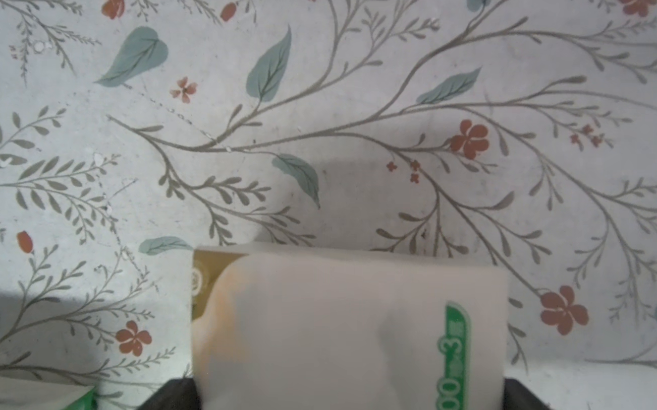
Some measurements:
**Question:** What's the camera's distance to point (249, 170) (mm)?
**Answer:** 150 mm

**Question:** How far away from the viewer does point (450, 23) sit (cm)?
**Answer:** 14.6 cm

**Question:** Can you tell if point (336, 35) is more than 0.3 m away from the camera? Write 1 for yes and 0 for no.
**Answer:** 0

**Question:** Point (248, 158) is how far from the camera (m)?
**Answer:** 0.150 m

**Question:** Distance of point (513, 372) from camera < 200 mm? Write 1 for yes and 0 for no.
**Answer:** 1

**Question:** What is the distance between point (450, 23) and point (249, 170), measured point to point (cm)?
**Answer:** 10.6 cm

